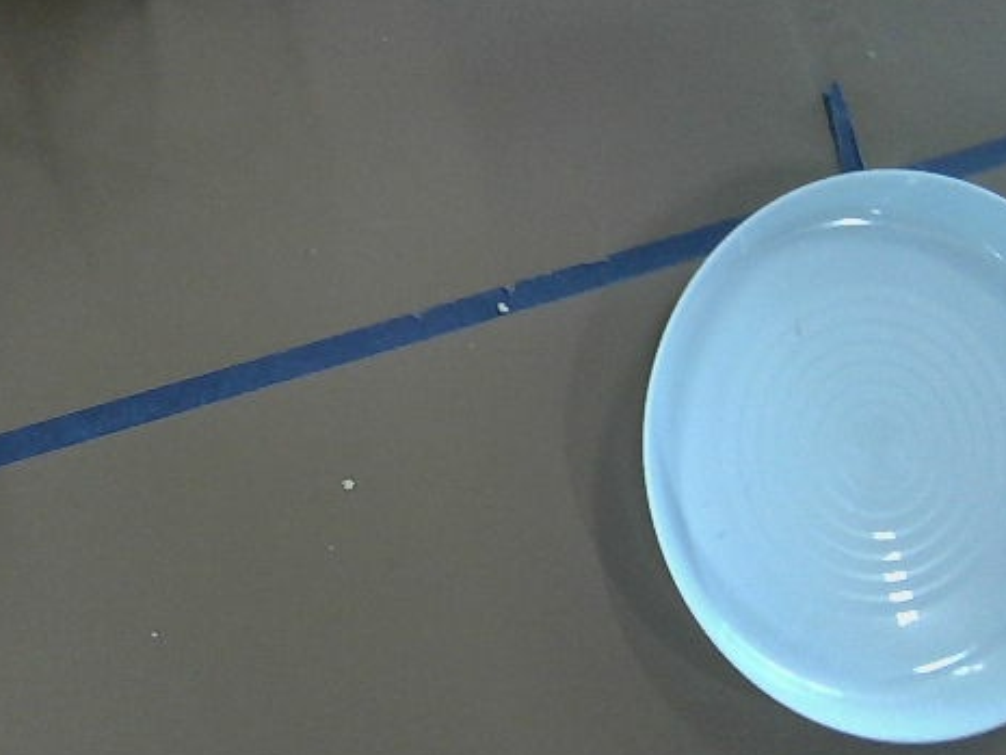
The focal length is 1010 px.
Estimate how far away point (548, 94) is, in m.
0.344
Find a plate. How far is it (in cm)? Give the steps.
Position in the image: (846, 427)
Opposite edges: (848, 174), (848, 732)
Apparent span = 732 - 174 = 558 px
Actual span ≈ 18.4 cm
Distance = focal length × actual span / apparent span = 1010 × 18.4 / 558 = 33.3 cm
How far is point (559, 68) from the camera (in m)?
0.345
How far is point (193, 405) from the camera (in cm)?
32.1
